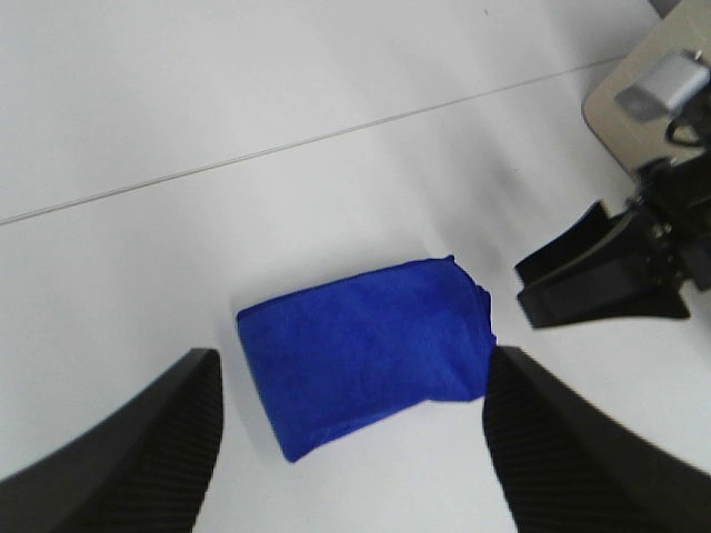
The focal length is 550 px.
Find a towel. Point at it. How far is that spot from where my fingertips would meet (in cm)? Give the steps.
Where the fingertips would meet: at (353, 386), depth ~ 12.1 cm
Towel: at (361, 349), depth ~ 37.4 cm
Ahead = object depth - fingertip depth = 37.4 - 12.1 = 25.3 cm
Right of the fingertips ~ 0.6 cm
Down from the fingertips ~ 4.1 cm
Total distance = sqrt(ahead**2 + right**2 + down**2) = sqrt(25.3**2 + 0.6**2 + 4.1**2) = 25.6 cm
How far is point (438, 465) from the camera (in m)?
0.398
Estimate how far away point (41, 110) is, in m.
0.405
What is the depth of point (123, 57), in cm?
44.1
